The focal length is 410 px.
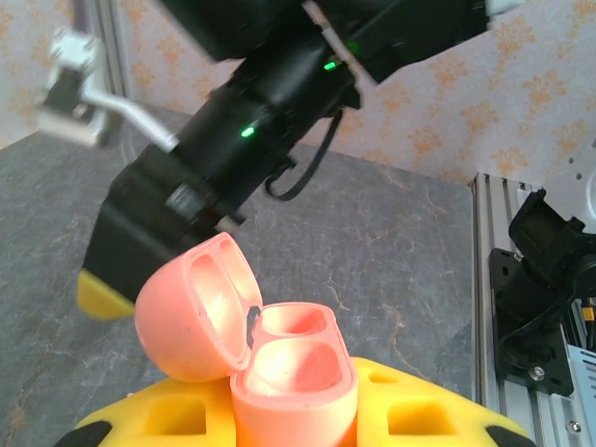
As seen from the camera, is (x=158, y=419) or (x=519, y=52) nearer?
(x=158, y=419)

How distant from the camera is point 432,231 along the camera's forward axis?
57.3cm

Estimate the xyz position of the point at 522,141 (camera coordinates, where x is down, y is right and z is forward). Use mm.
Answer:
(-133, 366, 669)

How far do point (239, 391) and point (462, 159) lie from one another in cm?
73.0

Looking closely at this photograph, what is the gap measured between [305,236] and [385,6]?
0.363m

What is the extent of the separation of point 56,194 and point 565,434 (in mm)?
635

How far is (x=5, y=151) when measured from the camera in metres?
0.611

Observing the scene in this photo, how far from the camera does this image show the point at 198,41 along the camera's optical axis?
0.207 m

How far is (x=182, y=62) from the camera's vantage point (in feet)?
2.555

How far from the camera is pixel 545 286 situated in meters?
0.410

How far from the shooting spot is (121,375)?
0.358m

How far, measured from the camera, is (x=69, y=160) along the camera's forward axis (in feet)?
2.002

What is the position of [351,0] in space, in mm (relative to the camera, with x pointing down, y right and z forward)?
(-108, 26, 198)

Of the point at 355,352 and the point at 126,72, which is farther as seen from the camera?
the point at 126,72

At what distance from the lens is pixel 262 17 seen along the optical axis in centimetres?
20.0

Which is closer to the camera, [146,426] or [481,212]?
[146,426]

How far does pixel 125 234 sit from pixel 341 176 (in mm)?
496

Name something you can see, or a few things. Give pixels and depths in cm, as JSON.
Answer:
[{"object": "pink charging case", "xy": [294, 378], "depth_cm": 7.0}]
